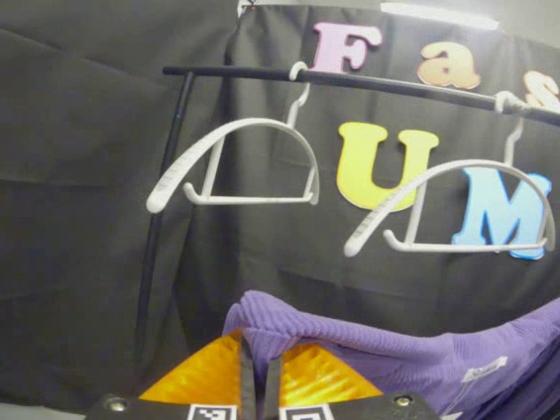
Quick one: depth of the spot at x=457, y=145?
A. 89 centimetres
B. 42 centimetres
A.
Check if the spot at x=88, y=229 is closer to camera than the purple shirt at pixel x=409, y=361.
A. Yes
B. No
B.
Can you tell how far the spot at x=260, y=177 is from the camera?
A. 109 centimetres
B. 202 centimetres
A.
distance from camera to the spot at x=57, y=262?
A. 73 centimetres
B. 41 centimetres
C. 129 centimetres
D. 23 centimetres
A.
